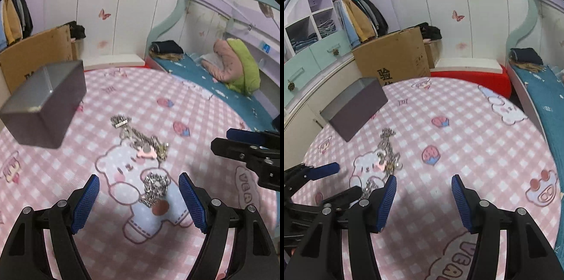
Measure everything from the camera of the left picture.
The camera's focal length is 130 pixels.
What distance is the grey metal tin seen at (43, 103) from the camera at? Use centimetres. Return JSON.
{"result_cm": 11.1}
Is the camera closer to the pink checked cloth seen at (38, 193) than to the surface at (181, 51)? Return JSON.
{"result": true}
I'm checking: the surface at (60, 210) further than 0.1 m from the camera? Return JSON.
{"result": false}
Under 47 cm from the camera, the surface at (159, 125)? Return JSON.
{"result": true}
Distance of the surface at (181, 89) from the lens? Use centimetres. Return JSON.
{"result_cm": 28.1}
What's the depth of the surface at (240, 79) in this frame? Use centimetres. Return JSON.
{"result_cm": 96.0}
